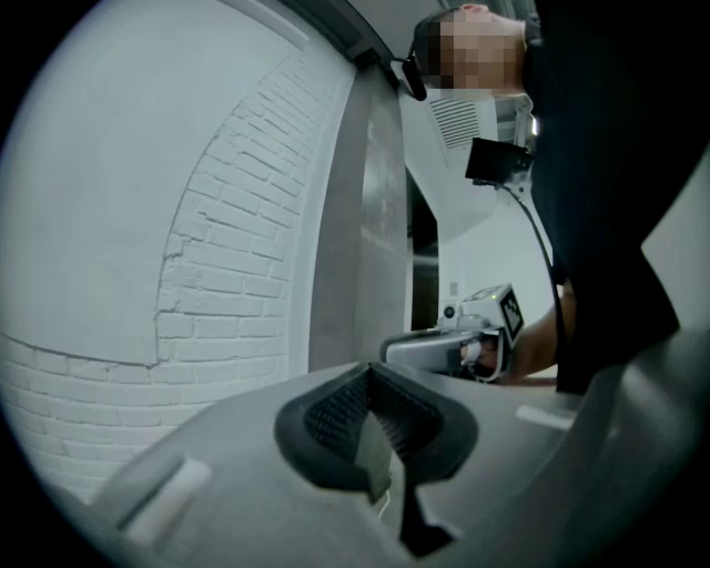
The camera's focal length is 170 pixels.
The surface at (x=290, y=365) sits 53 centimeters from the camera.
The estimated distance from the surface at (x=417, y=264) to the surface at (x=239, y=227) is 239 centimeters.
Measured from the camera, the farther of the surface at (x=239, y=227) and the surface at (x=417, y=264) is the surface at (x=417, y=264).
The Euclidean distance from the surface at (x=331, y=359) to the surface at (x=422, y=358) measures 43 centimeters.
